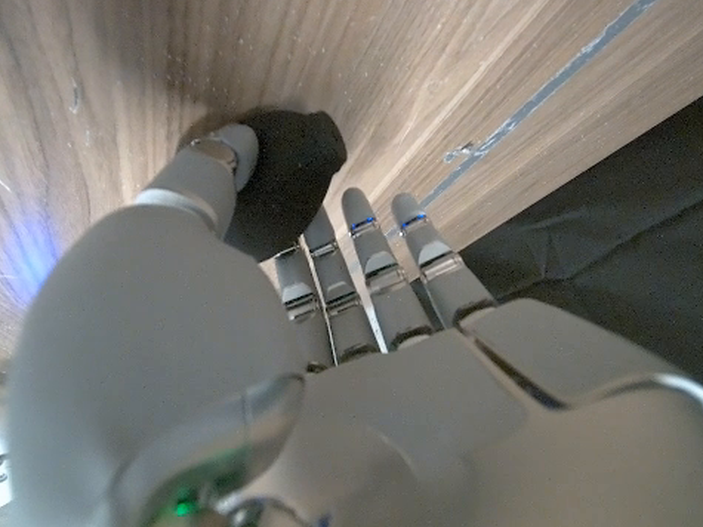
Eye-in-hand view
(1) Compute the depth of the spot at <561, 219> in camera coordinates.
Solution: 51.2 cm
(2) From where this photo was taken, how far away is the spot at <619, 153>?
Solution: 44.6 cm
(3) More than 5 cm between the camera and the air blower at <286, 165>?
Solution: yes
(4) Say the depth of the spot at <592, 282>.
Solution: 49.9 cm
